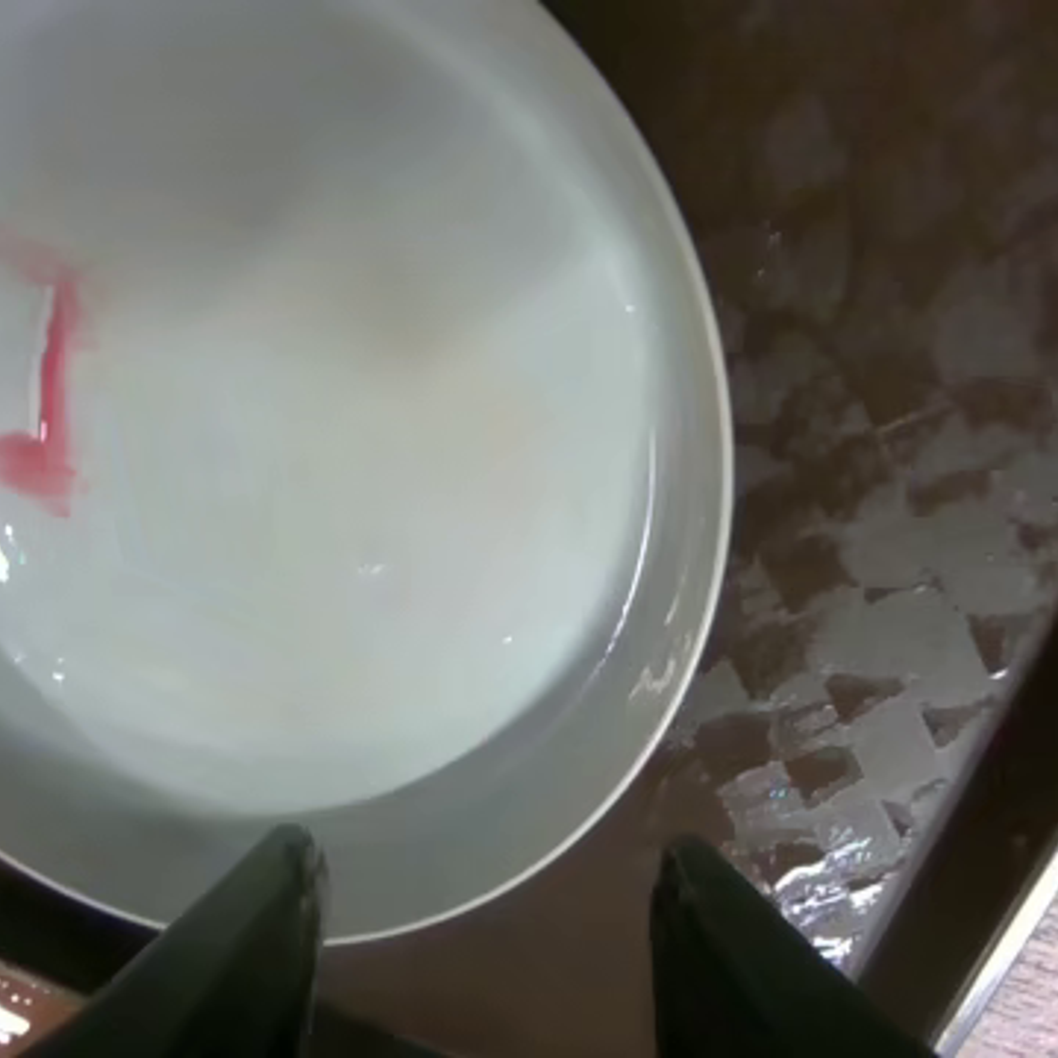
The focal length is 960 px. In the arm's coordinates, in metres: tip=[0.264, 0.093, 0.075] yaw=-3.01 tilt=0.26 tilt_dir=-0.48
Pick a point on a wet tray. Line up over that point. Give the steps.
Wet tray: at (874, 442)
Spot straight below the gripper: (581, 591)
Error right in the picture ≈ 0.047 m
Error up in the picture ≈ 0.030 m
Picture right, in the arm's axes = (cos(yaw), sin(yaw)) = (cos(-3.01), sin(-3.01)) = (-0.991, -0.131)
Picture up, in the arm's axes = (-sin(yaw), cos(yaw)) = (0.131, -0.991)
Move = error right × picture right + error up × picture up = 0.047 × (-0.991, -0.131) + 0.030 × (0.131, -0.991) = (-0.043, -0.036) m
New position = tip + move = (0.264, 0.093) + (-0.043, -0.036) = (0.221, 0.057) m
Distance to move = √((-0.043)² + (-0.036)²) = 0.056 m
Lined up before the move (within 0.02 m)? 0.056 ≥ 0.02, so no
